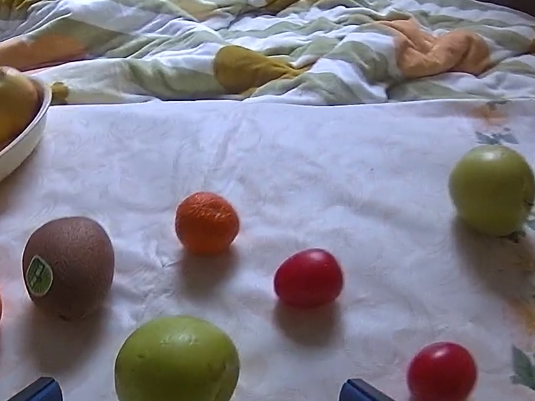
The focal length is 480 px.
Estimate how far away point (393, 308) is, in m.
0.228
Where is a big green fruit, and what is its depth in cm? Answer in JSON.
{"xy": [178, 367], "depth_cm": 17.7}
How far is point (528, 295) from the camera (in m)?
0.213
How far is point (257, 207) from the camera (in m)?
0.292
